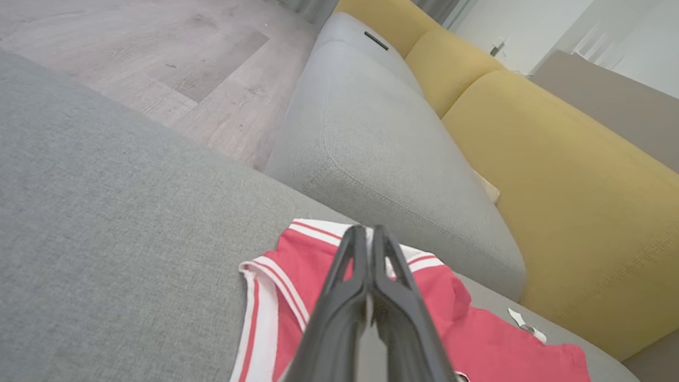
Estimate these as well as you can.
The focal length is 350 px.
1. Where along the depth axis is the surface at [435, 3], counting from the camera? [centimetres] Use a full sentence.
Measured from the camera, the surface at [435, 3] is 336.2 cm away.
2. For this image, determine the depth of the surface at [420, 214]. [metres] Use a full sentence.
The distance between the lens and the surface at [420, 214] is 0.600 m.
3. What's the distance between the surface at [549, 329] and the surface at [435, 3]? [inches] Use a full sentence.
The vector from the surface at [549, 329] to the surface at [435, 3] has a length of 141.5 in.
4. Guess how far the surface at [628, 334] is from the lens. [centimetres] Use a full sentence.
The depth of the surface at [628, 334] is 67.9 cm.
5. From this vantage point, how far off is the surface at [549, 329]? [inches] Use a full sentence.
Along the camera's viewing axis, the surface at [549, 329] is 18.3 in out.
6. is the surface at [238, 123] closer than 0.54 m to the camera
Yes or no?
No
